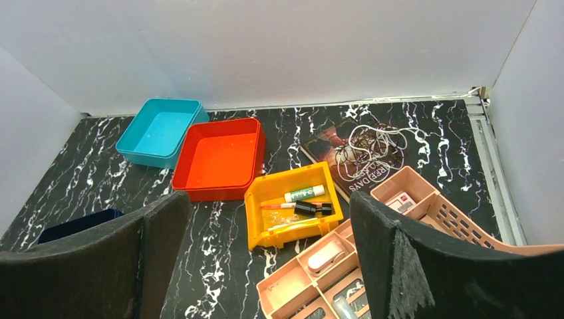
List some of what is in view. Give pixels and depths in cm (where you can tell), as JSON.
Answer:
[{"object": "dark glossy book", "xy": [320, 141], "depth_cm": 65.7}, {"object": "cables", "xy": [362, 141]}, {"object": "yellow plastic bin", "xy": [256, 220], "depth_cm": 55.8}]

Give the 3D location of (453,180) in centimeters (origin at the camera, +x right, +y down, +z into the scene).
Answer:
(33.0, 3.5, 55.1)

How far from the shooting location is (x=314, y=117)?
71.8cm

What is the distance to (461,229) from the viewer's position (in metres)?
0.455

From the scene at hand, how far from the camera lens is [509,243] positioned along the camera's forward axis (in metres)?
0.479

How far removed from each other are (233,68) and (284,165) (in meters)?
0.276

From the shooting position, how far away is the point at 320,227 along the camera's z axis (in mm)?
491

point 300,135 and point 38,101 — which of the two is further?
point 38,101

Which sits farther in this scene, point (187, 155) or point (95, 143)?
point (95, 143)

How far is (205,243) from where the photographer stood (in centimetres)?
59.1

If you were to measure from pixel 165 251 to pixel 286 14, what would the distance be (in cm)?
57.4

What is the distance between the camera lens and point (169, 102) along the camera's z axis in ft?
2.642

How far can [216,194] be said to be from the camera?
24.41 inches

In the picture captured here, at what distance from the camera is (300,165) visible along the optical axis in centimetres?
64.7

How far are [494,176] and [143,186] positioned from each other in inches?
30.24

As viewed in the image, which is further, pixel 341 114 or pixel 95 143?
pixel 95 143

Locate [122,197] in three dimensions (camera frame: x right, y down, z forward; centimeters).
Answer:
(-39.4, 8.7, 70.6)

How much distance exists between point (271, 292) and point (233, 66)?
51.7 centimetres
